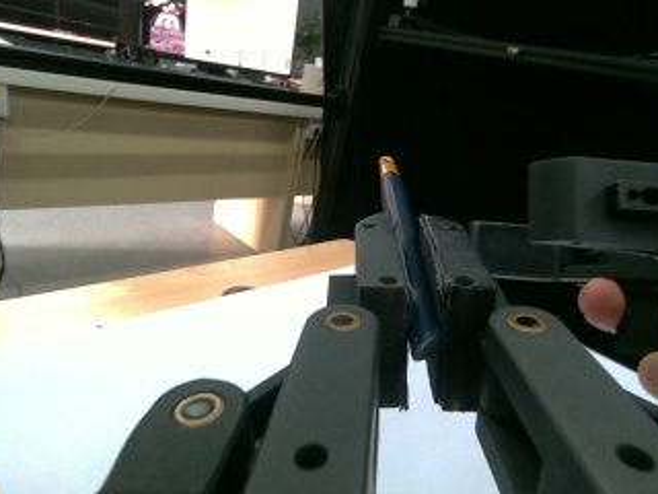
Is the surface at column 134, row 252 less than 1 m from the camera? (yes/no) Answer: No.
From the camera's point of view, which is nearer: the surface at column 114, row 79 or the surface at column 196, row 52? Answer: surface at column 114, row 79
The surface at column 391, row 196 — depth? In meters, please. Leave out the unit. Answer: 0.14
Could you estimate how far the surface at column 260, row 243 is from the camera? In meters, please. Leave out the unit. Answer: 2.15
